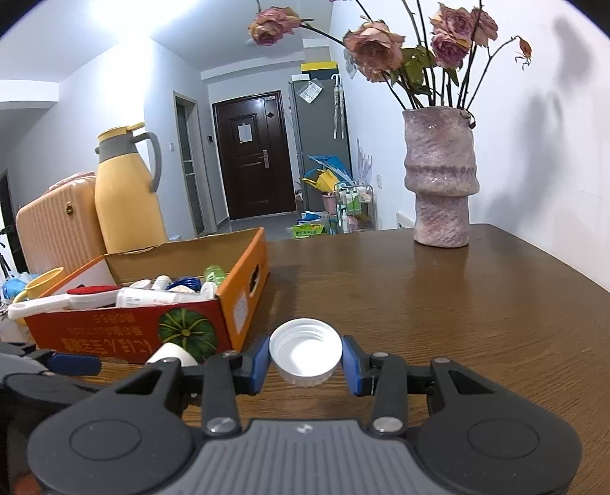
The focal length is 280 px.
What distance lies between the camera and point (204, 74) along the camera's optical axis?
3.54 m

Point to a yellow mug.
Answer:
[36, 284]

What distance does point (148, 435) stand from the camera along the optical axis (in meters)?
0.05

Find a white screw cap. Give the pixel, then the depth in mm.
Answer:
(305, 352), 143 mm

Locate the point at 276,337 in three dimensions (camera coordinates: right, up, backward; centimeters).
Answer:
(-1.5, -3.3, -14.5)

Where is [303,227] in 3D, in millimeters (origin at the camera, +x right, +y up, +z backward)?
(-27, 478, -2813)

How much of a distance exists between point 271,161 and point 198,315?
180.27 inches

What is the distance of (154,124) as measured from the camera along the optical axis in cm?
239.8

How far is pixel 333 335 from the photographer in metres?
0.15

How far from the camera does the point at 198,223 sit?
3.75 meters

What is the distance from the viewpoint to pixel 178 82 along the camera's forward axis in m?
2.84

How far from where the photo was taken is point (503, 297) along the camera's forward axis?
0.28m

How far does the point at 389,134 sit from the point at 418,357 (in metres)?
1.44

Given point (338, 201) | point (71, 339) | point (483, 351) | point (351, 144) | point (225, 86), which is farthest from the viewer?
point (225, 86)

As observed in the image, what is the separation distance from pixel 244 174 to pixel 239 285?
461.5cm

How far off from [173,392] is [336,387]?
0.16m

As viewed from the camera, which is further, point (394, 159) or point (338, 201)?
point (338, 201)

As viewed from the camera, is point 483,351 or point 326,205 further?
point 326,205

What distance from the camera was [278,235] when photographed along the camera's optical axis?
11.388 feet
